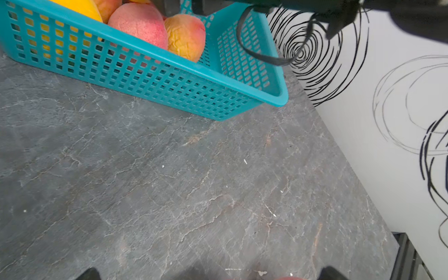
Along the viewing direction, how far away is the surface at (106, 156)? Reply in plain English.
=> Along the camera's viewing axis, the surface at (106, 156) is 9.6 inches out.
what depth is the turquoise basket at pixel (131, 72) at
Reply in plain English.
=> The estimated depth of the turquoise basket at pixel (131, 72) from the camera is 9.6 inches.
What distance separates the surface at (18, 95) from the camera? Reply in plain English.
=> The z-distance from the camera to the surface at (18, 95) is 8.5 inches.
